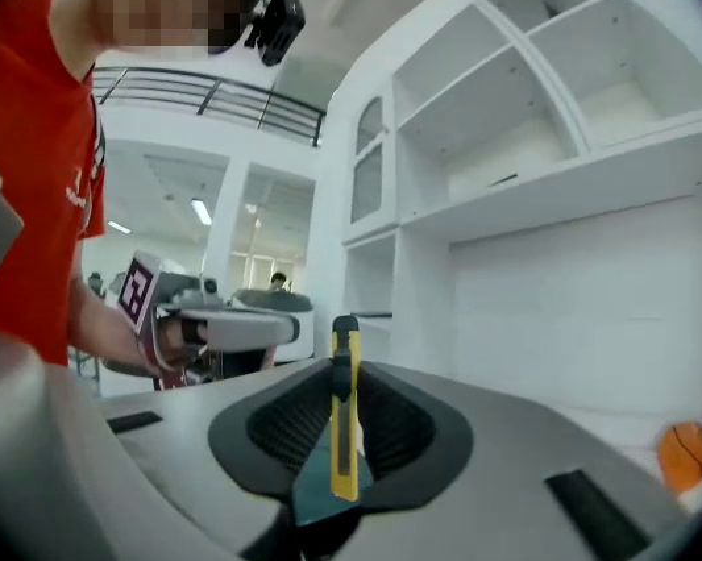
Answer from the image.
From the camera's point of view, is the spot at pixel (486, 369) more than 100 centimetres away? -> no
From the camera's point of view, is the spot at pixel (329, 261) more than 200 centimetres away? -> no
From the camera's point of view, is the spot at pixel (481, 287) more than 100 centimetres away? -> no
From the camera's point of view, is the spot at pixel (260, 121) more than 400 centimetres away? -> no
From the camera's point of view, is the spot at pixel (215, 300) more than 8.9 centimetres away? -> yes
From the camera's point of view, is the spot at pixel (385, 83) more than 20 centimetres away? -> yes
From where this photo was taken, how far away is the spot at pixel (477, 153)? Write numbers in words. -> forty-seven centimetres
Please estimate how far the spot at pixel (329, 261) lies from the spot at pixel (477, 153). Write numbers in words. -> one hundred ten centimetres
